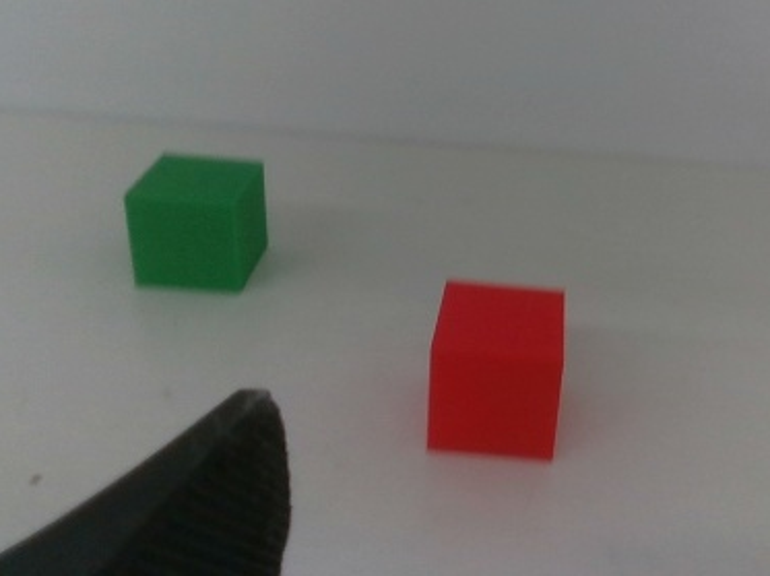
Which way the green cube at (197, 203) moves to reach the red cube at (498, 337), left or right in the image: right.
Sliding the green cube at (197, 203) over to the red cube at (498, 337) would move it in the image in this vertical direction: down.
